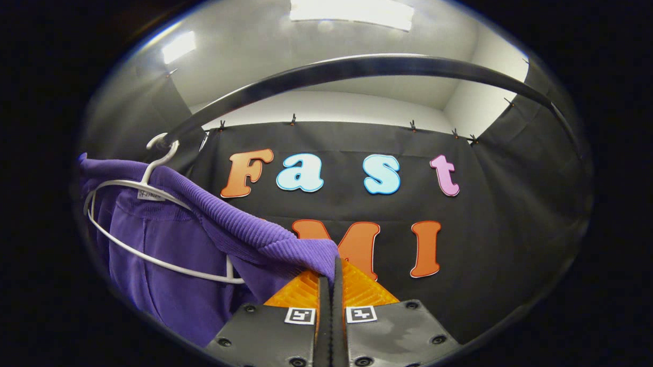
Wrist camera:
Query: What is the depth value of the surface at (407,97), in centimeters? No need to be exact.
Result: About 191 centimeters.
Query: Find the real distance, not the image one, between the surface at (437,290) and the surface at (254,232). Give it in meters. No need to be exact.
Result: Straight line: 0.86 meters.
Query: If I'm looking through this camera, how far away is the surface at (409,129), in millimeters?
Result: I'd estimate 1000 millimeters.
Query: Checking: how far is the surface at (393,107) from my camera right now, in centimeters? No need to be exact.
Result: 186 centimeters or so.
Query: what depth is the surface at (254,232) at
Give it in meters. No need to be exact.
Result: Around 0.13 meters.
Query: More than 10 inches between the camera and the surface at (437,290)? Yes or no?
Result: Yes.
